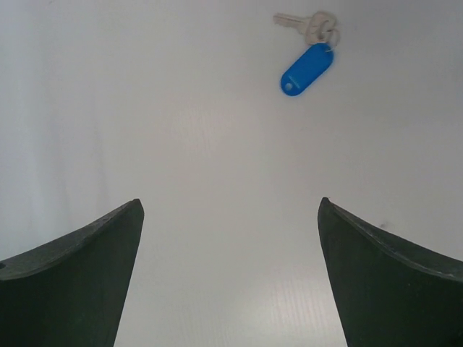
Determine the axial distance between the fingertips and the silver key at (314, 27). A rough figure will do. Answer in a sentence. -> The forward distance from the fingertips along the gripper's axis to the silver key at (314, 27) is 16 cm.
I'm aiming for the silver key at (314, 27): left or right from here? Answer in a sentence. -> Relative to my fingers, the silver key at (314, 27) is on my right.
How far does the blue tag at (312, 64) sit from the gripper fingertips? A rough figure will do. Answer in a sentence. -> The straight-line distance between the gripper tips and the blue tag at (312, 64) is 15 cm.
